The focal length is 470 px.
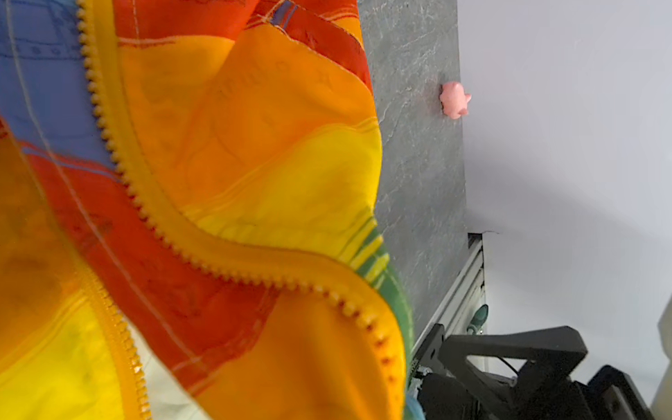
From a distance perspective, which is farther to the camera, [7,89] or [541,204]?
[541,204]

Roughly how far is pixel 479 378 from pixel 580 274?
20.36 inches

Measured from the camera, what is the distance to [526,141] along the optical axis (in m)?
0.644

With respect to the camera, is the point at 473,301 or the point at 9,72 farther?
the point at 473,301

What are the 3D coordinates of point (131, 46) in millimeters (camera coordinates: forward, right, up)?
(163, -68, 52)

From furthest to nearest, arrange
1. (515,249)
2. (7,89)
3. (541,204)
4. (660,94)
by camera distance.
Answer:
(515,249) > (541,204) > (660,94) > (7,89)

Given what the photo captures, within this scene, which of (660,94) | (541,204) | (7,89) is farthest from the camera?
(541,204)

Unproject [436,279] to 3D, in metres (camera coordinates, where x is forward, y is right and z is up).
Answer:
(0.555, 0.123, -0.078)

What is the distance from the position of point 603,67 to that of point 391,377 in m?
0.622

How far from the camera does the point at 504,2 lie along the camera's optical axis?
1.956ft

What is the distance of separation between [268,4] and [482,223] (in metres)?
0.574

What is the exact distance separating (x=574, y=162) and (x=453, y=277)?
0.749ft

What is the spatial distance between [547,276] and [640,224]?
150 mm

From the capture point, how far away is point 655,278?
2.045 ft

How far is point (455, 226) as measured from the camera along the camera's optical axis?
0.615m

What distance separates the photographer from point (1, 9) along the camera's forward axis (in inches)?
5.35

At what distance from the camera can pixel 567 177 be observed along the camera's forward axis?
0.635m

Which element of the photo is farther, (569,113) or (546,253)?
(546,253)

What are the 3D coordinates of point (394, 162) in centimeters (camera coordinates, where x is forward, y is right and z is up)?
(44.0, 5.8, 4.3)

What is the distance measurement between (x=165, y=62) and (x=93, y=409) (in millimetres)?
119

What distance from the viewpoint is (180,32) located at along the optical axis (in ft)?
0.585

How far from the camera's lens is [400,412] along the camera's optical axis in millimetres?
84

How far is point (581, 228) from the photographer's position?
650 millimetres
